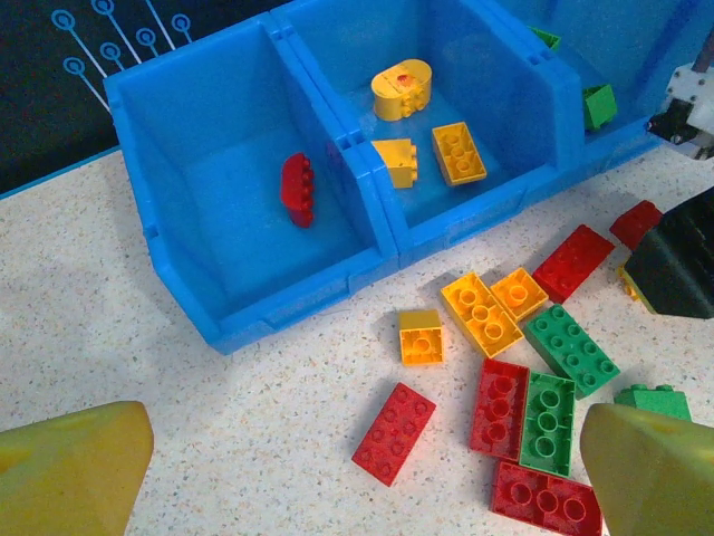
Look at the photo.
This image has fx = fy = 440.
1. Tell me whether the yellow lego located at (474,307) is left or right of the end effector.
right
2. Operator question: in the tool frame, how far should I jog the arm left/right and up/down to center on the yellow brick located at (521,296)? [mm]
right 123 mm and down 101 mm
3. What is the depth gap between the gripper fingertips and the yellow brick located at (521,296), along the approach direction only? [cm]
22.5 cm
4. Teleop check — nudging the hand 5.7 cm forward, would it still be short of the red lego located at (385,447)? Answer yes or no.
yes
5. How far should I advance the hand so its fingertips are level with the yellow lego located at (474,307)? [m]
0.215 m
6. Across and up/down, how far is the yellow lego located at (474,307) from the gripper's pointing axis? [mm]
right 84 mm and down 105 mm
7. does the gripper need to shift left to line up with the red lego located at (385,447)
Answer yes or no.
no
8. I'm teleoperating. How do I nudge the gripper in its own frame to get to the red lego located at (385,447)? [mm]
right 16 mm, down 173 mm and forward 143 mm
